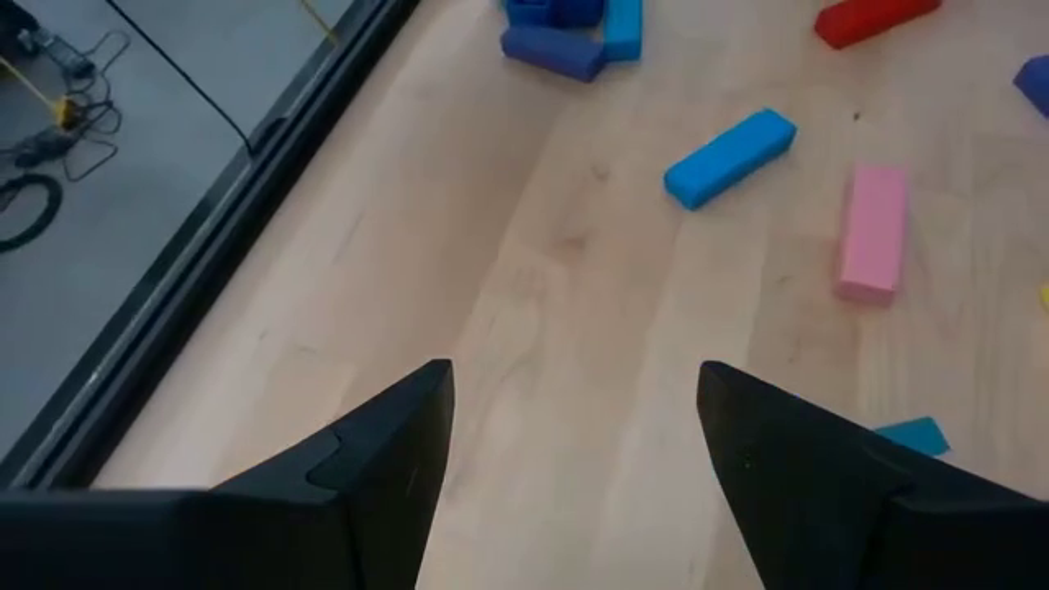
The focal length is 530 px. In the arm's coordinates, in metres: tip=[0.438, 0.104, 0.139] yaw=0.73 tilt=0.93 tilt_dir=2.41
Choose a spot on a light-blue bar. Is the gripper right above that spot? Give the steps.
Light-blue bar: at (730, 159)
Where the gripper would land: (600, 520)
Gap right in the picture ≈ 0.084 m
Gap up in the picture ≈ 0.178 m
Picture right, in the arm's axes = (cos(yaw), sin(yaw)) = (cos(0.73), sin(0.73)) = (0.745, 0.667)
Picture up, in the arm's axes = (-sin(yaw), cos(yaw)) = (-0.667, 0.745)
Move = gap right × picture right + gap up × picture up = 0.084 × (0.745, 0.667) + 0.178 × (-0.667, 0.745) = (-0.056, 0.189) m
Target = tip + move = (0.438, 0.104) + (-0.056, 0.189) = (0.382, 0.293) m
Length of the move = √((-0.056)² + 0.189²) = 0.197 m
Lined up (within 0.02 m)? 0.197 ≥ 0.02, so no
